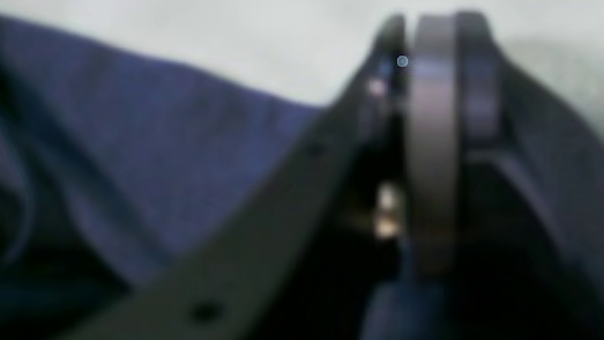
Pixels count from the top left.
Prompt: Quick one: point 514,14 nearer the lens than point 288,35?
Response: Yes.

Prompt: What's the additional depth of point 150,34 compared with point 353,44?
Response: 0.024 meters.

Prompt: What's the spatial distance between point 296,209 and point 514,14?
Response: 0.077 meters.

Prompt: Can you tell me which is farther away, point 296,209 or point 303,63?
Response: Point 303,63.

